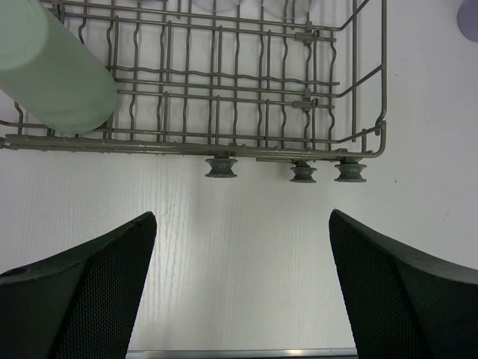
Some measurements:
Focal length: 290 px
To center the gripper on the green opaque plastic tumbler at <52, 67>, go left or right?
left
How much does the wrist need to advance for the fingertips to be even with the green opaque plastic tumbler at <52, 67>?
0.112 m
